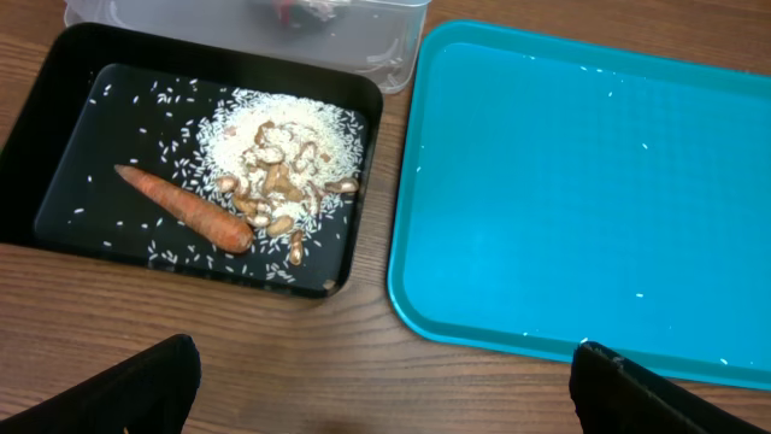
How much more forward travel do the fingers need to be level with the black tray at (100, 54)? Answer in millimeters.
Roughly 296 mm ahead of the tips.
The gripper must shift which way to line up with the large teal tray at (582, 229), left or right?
That's right.
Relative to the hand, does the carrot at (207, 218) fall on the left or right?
I'm going with left.
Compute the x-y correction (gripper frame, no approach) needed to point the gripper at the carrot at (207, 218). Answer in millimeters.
It's 136 mm left and 59 mm down in the gripper's frame.
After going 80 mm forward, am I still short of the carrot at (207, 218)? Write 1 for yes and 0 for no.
1
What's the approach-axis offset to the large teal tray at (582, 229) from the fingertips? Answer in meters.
Around 0.238 m to go.
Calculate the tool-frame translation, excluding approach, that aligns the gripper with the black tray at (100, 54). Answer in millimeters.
Shift 251 mm left and 51 mm up.
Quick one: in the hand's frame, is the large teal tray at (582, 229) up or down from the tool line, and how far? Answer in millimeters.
Move the gripper 90 mm down.
